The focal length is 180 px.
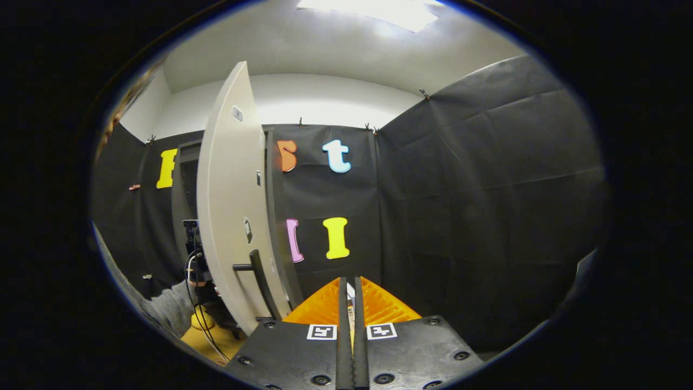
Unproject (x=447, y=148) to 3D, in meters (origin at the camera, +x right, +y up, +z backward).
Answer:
(0.433, 0.251, -0.645)

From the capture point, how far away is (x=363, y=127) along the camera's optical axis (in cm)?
126.7

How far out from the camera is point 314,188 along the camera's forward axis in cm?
101.5

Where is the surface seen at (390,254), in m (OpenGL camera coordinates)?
(0.274, -0.411, -1.058)

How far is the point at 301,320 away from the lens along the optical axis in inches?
2.73

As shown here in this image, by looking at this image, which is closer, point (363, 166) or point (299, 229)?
point (299, 229)

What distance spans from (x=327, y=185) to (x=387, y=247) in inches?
23.41

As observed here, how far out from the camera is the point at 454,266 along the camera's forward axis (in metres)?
0.612

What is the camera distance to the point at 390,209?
1076mm

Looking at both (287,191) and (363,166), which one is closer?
(287,191)

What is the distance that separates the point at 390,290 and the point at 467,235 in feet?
2.389

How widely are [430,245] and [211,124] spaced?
90.6 centimetres

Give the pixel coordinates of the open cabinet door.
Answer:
[230,200]

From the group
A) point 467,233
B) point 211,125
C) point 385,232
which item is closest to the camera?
point 211,125

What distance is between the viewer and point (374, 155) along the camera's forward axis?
1214 mm

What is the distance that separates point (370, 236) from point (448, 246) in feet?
1.758

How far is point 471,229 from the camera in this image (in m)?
0.554

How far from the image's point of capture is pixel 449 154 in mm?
638
